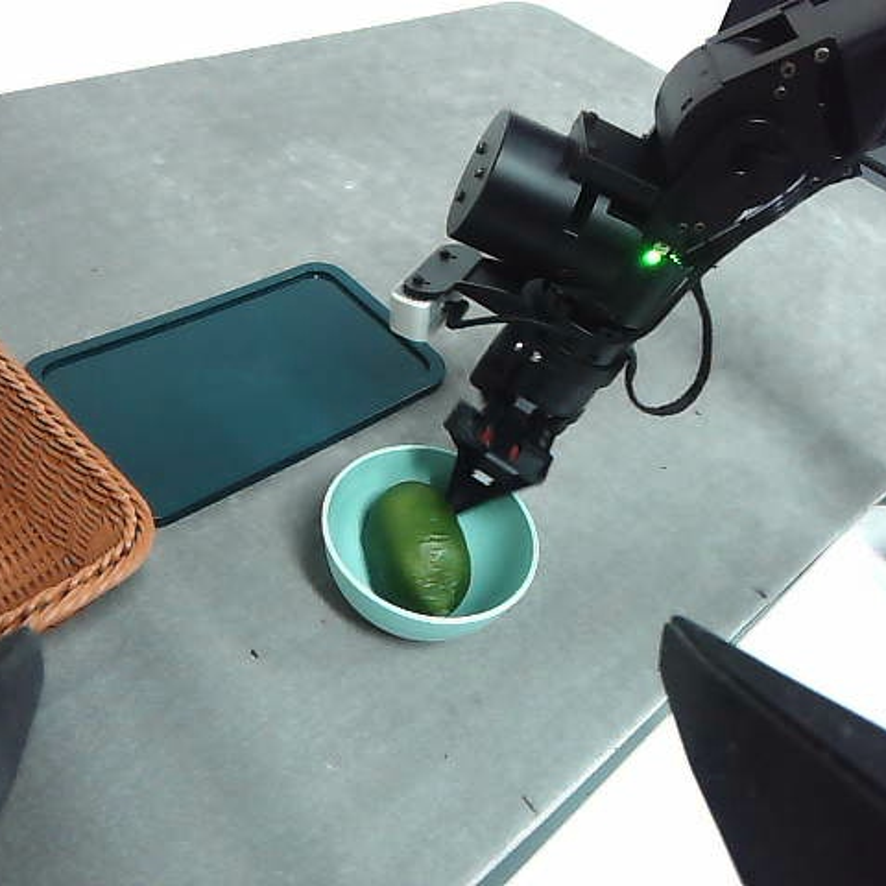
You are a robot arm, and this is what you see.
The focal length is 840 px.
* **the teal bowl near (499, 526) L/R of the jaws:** right
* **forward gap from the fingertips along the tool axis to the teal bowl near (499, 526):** 330 mm
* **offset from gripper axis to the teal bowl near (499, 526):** right: 82 mm, down: 143 mm
